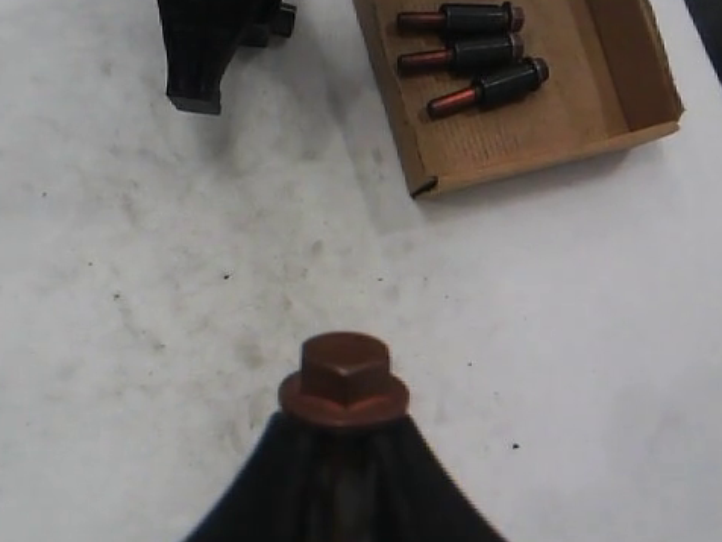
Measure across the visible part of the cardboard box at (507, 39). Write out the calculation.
True size ≈ 16.2 cm
Edges: (375, 71), (648, 6)
Size in pixels = √((648 − 375)² + (71 − 6)²) = 281 px
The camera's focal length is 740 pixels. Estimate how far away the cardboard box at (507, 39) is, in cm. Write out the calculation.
Distance = focal length × true size ÷ size in pixels = 740 × 16.2 ÷ 281 = 42.7 cm
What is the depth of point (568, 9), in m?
0.457
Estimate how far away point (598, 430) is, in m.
0.419
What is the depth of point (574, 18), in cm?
45.6
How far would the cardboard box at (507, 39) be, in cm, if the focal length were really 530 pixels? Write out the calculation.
Distance = focal length × true size ÷ size in pixels = 530 × 16.2 ÷ 281 = 30.6 cm
